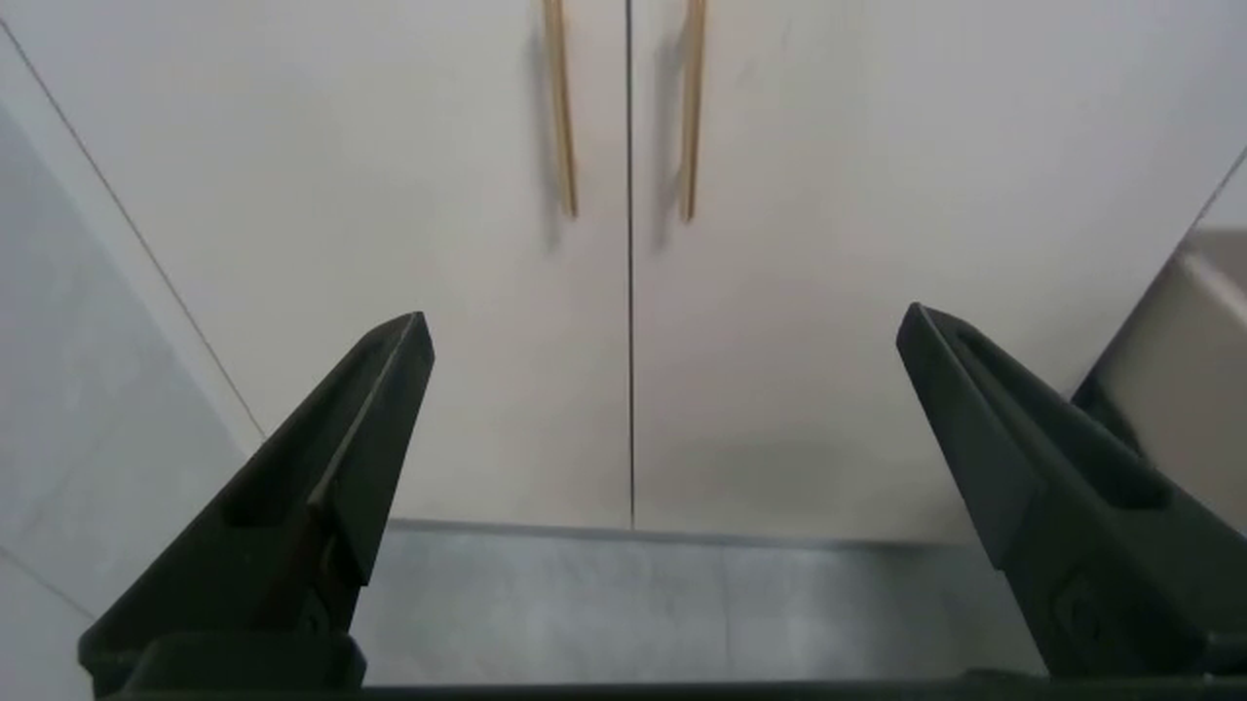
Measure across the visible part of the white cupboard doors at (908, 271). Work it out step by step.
Actual size ≈ 36.7 cm
Edge pixels: (636, 271), (1158, 271)
Size in the image = 1158 − 636 = 522 px
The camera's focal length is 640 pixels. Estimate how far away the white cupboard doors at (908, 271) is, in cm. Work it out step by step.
Distance = focal length × actual size ÷ size in the image = 640 × 36.7 ÷ 522 = 45.0 cm
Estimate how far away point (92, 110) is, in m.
0.407
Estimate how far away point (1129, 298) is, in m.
0.460
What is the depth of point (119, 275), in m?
0.498
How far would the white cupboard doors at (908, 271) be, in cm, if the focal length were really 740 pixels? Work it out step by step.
Distance = focal length × actual size ÷ size in the image = 740 × 36.7 ÷ 522 = 52.0 cm
